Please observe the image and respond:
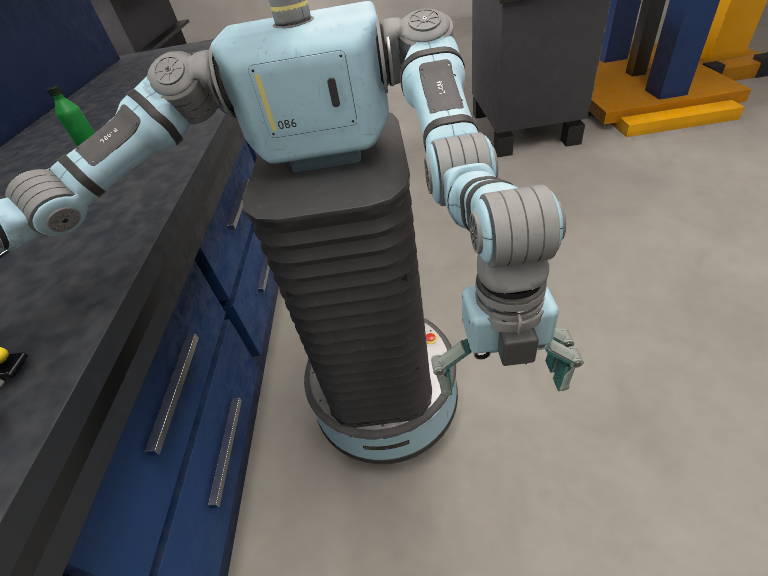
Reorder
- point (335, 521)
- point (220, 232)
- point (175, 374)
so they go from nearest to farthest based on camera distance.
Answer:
point (175, 374), point (335, 521), point (220, 232)

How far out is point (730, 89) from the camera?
2679mm

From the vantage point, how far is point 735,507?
1.164 metres

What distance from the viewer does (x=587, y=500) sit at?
1.227 metres

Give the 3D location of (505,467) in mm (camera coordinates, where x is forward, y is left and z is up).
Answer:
(1326, -383, -565)

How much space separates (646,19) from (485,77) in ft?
3.851

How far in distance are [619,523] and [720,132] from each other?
8.355 feet

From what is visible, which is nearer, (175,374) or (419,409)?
(175,374)

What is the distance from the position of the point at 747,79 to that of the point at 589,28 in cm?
171.1

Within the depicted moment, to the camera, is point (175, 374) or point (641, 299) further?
point (641, 299)

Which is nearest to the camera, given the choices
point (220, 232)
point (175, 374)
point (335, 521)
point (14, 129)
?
point (175, 374)

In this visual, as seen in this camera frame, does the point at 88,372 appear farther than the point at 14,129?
No

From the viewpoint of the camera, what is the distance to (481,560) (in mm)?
1157

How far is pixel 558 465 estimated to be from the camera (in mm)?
1308

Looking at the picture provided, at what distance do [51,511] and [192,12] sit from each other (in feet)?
20.321

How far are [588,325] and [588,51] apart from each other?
163.4 centimetres

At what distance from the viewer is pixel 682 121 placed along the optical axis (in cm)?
263.6

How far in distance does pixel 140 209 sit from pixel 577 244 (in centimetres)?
181.9

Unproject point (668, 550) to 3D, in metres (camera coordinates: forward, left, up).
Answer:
(1.116, -0.753, -0.695)

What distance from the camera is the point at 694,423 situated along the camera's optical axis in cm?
134.3

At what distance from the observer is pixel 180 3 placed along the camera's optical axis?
511.8 cm

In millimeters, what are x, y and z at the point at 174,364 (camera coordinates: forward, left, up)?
(1037, 516, -188)

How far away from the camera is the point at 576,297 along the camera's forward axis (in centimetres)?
178.7
